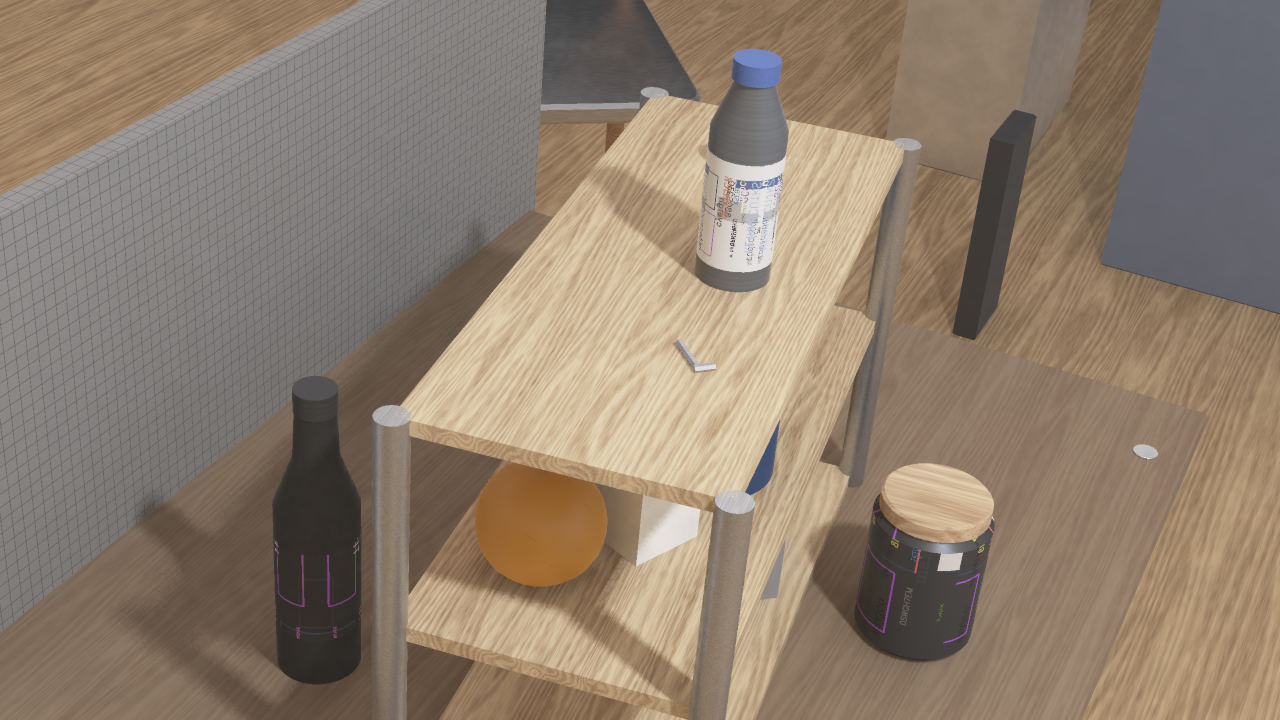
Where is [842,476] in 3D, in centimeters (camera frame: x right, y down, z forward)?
(17.1, 9.8, 158.2)

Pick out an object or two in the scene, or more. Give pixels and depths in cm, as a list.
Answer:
- bottle [317, 545]: 126.6 cm
- jar [924, 561]: 134.9 cm

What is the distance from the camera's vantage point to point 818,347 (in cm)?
146.1

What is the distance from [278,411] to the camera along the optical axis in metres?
1.617

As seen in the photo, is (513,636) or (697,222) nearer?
(513,636)

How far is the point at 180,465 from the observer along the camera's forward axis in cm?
150.3

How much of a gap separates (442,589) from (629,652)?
5.02 inches

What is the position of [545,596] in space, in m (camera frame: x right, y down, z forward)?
(-0.059, 0.148, 1.178)

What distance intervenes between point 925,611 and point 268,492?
0.535m

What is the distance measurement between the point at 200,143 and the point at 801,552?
22.06 inches

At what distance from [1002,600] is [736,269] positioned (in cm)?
42.6

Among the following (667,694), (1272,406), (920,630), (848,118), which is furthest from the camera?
(848,118)

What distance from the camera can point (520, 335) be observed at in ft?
3.771

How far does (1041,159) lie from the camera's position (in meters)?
3.616

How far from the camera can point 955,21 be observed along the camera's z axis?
11.116 ft

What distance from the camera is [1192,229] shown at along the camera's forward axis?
316.0 centimetres

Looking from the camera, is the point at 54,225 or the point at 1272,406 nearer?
the point at 54,225

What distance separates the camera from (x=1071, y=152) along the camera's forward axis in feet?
11.989
